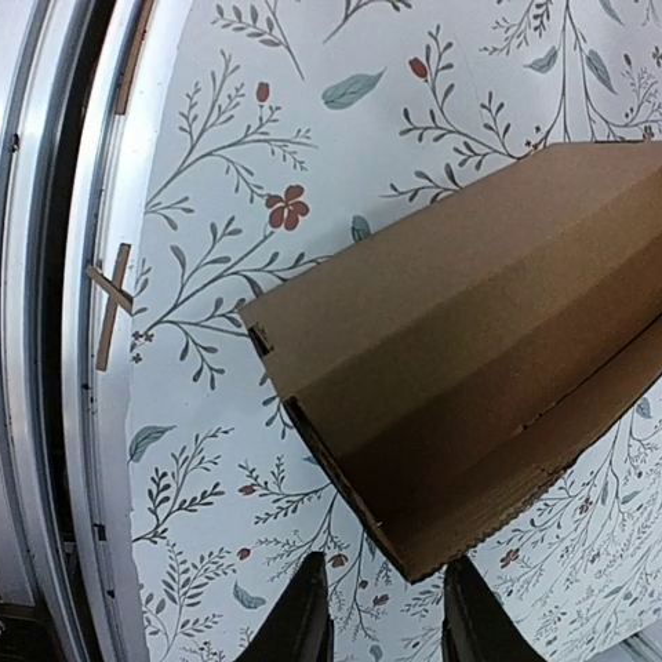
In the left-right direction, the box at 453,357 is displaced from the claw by 0.7 in to the right.
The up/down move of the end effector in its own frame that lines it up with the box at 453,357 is 1.1 in up.
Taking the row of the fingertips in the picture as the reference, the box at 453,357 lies above it.
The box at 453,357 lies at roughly 4.9 in from the camera.
